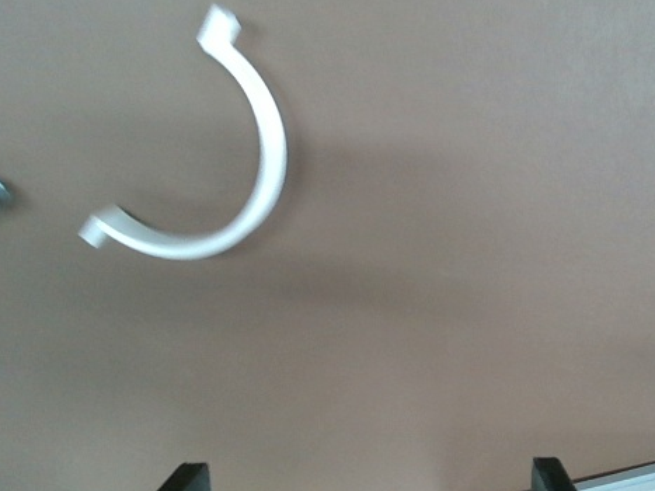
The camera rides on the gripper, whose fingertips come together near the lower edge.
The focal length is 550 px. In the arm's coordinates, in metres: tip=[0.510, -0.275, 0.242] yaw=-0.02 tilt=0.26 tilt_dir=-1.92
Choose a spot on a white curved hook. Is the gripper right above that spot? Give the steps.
White curved hook: pixel (110, 222)
Going straight down, the gripper lands at: (422, 242)
Gap right in the image: about -0.225 m
Gap up in the image: about 0.018 m
Image right, in the arm's axes = (cos(yaw), sin(yaw)) = (cos(-0.02), sin(-0.02)) = (1.000, -0.020)
Image up, in the arm's axes = (-sin(yaw), cos(yaw)) = (0.020, 1.000)
Move = gap right * image right + gap up * image up = -0.225 * (1.000, -0.020) + 0.018 * (0.020, 1.000) = (-0.225, 0.022) m
New position = tip + move = (0.510, -0.275) + (-0.225, 0.022) = (0.285, -0.253) m
Length of the move = sqrt((-0.225)^2 + 0.022^2) = 0.226 m
Lined up (within 0.02 m)? 0.226 >= 0.02, so no
